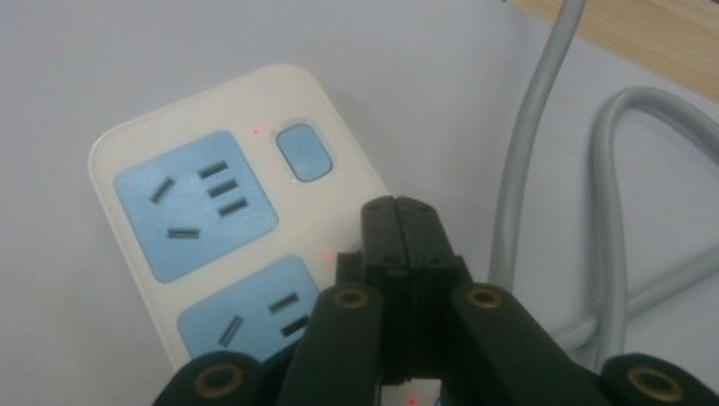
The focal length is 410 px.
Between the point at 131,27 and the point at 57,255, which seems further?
the point at 131,27

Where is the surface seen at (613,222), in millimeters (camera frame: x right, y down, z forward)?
(91, 7, 147)

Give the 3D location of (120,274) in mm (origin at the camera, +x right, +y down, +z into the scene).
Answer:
(-76, 23, 130)

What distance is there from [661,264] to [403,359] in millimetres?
128

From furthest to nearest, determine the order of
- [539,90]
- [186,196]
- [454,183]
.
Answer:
[454,183] → [539,90] → [186,196]

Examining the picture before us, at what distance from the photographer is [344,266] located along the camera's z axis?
0.327 feet

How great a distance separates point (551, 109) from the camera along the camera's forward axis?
17.2 cm

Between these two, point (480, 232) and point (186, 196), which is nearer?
point (186, 196)

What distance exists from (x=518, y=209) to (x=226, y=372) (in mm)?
99

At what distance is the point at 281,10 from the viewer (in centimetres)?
17.3

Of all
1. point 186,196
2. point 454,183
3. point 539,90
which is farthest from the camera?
point 454,183

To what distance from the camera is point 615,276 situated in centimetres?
13.9

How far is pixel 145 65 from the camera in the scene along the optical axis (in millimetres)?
156

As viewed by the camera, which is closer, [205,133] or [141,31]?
[205,133]

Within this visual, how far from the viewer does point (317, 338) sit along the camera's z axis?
0.061 meters

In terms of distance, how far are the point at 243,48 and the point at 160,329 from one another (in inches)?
4.43

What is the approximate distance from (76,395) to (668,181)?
0.222m

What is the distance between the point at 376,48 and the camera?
172 millimetres

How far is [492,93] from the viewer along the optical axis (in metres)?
0.171

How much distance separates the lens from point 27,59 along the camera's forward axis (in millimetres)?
151

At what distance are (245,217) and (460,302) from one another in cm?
6.4

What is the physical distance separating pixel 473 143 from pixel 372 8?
2.92 inches

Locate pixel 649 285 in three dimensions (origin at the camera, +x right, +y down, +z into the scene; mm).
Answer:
(103, 29, 146)
